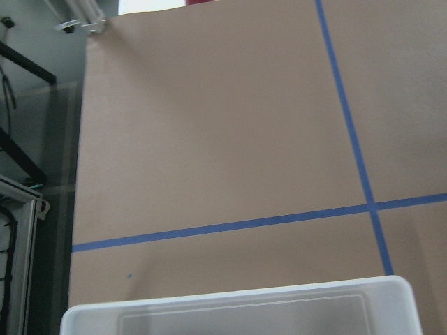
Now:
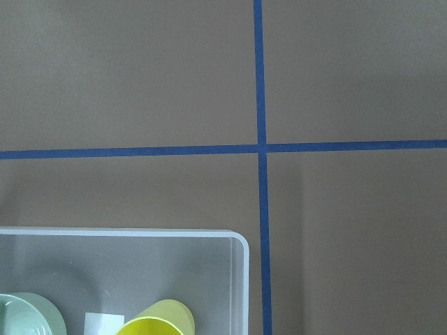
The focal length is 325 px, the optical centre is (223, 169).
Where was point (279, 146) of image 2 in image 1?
[387, 203]
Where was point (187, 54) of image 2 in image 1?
[287, 136]
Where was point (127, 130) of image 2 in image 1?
[245, 204]
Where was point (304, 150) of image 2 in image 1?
[412, 204]
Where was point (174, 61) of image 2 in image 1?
[277, 143]
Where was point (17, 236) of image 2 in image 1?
[153, 316]
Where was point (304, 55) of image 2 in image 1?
[388, 125]
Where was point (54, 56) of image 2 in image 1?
[174, 151]
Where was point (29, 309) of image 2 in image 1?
out of view
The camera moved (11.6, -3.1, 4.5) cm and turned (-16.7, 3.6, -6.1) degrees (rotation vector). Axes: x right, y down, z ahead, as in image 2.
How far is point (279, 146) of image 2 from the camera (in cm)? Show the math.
Match in image 1: (387, 203)
Lens distortion: small
Corrected for the turn = (387, 203) rotated by (16.7, -3.6, 6.1) degrees = (363, 124)
Parallax in x = 363 - 279 = 84 px
Pixels from centre = 363 - 223 = 140 px
Depth = (focal length * move right - pixels from centre * move ahead) / parallax = (325 * 11.6 - 140 * 4.5) / 84 = (3770 - 630) / 84 = 3140 / 84 = 37.4 cm
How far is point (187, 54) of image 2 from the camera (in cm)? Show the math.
Match in image 1: (287, 136)
Lens distortion: small
Corrected for the turn = (287, 136) rotated by (16.7, -3.6, 6.1) degrees = (278, 42)
Parallax in x = 278 - 187 = 91 px
Pixels from centre = 278 - 223 = 55 px
Depth = (focal length * move right - pixels from centre * move ahead) / parallax = (325 * 11.6 - 55 * 4.5) / 91 = (3770 - 247.5) / 91 = 3522.5 / 91 = 38.7 cm
